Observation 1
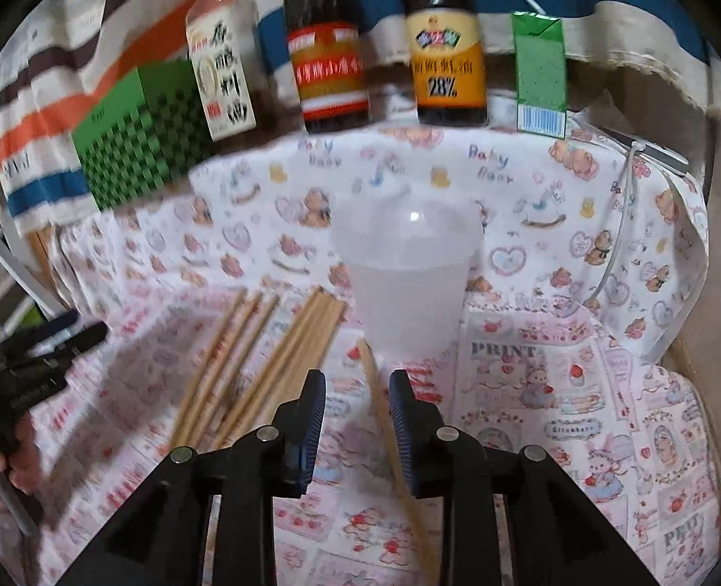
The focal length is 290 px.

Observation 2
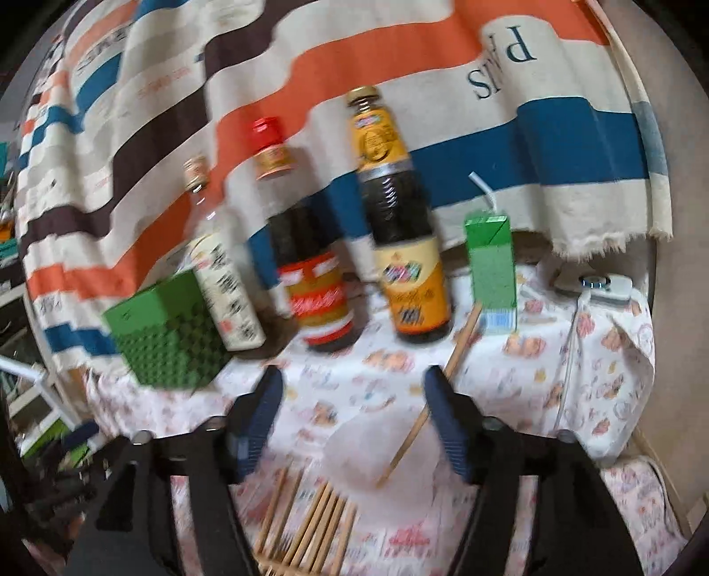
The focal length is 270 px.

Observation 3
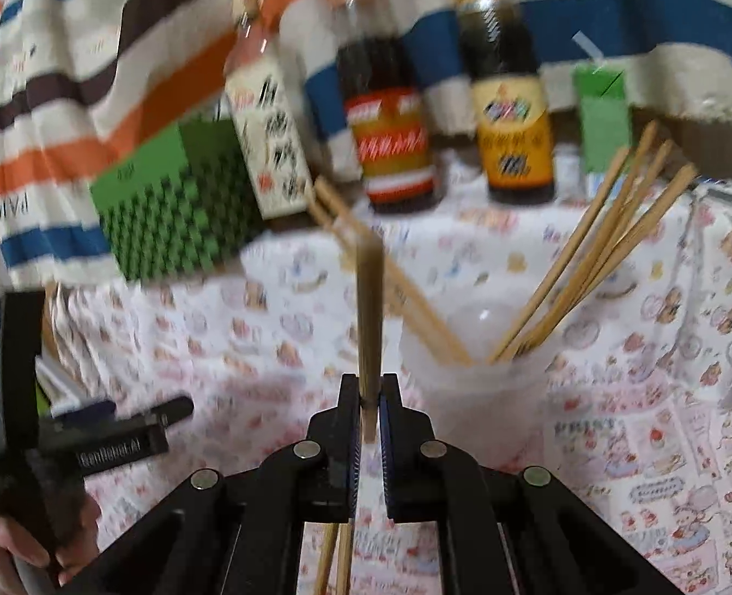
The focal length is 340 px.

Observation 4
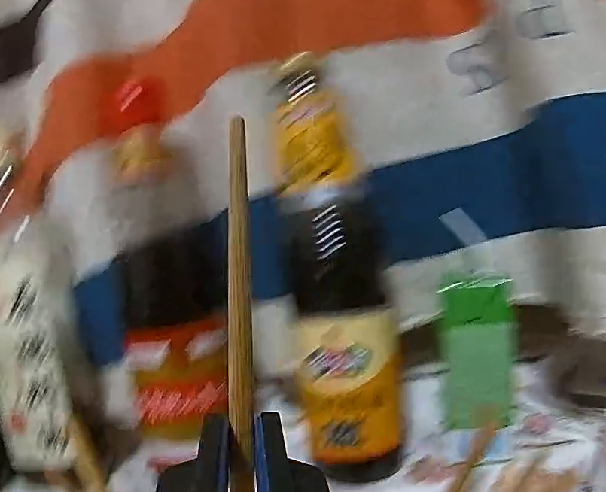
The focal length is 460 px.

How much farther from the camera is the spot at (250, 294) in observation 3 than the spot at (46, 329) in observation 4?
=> 6.5 centimeters
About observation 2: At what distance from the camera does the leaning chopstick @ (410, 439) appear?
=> 20.7 centimeters
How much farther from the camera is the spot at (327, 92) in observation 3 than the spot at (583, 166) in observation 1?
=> 9.7 centimeters
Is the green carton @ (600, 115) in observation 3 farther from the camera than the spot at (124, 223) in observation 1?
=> no
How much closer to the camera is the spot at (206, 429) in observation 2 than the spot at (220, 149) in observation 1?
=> 18.6 centimeters
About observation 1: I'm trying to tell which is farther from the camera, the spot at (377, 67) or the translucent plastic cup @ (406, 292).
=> the spot at (377, 67)
